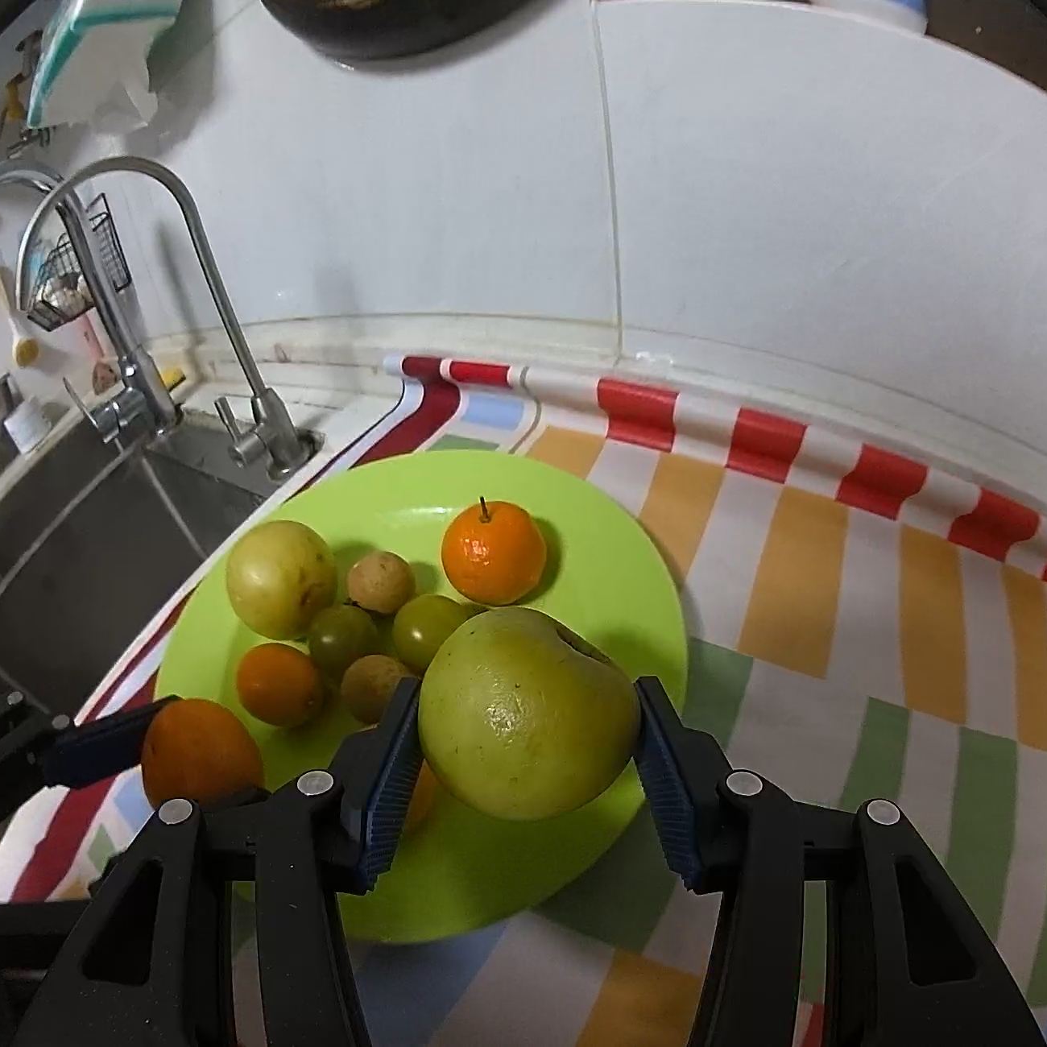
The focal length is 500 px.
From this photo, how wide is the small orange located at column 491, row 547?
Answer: Approximately 39 millimetres.
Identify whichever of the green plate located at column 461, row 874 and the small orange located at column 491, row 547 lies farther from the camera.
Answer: The small orange.
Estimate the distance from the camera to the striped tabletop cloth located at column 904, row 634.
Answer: Approximately 167 millimetres.
